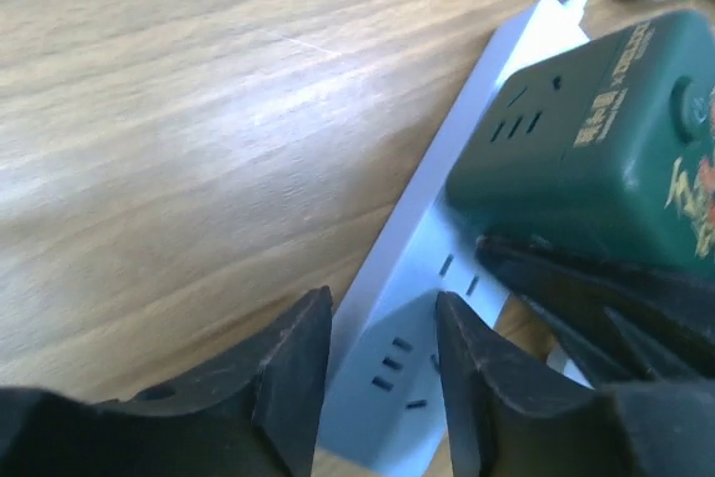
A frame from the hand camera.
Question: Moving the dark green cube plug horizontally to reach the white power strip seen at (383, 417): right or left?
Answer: Left.

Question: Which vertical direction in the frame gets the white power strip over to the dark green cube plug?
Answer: Up.

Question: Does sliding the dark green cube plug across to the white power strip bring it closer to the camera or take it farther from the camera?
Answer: Farther.

